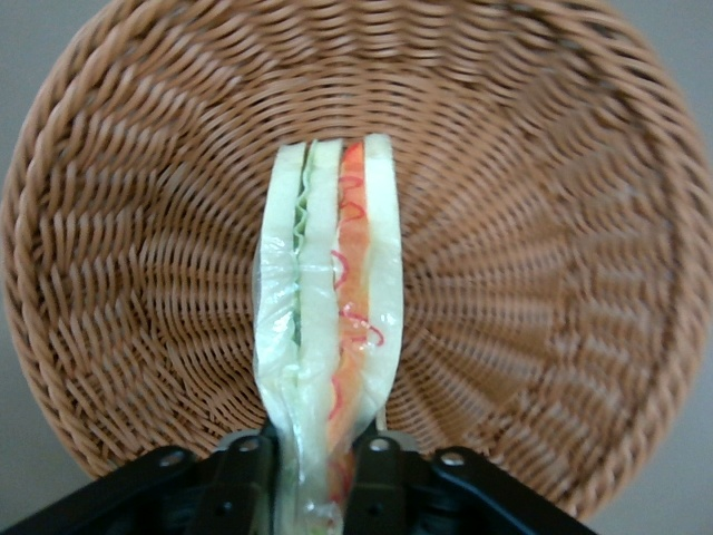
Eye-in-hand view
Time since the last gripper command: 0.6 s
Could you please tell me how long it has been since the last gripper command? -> 0.6 s
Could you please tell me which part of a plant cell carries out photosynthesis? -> The chloroplast
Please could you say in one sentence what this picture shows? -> The picture shows a black gripper holding a plastic-wrapped sandwich over a round wicker basket.
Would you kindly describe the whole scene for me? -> A sandwich in clear plastic wrapping is held between two black gripper fingers at the bottom of the view. Behind it is a round, brown wicker basket on a plain grey surface. The sandwich has pale bread with green and orange-red layers.
In three-dimensional space, how far apart are the spot at pixel [134, 391] and the basket near [536, 223]? -> 21.6 centimeters
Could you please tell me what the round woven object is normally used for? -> It is normally used for holding or carrying things, such as food.
Depth-wise, which is further back, the spot at pixel [433, 409] or the spot at pixel [664, 312]? -> the spot at pixel [433, 409]
Which is farther from the spot the photo was taken from, the sandwich near [329, 323] or the basket near [536, 223]? -> the basket
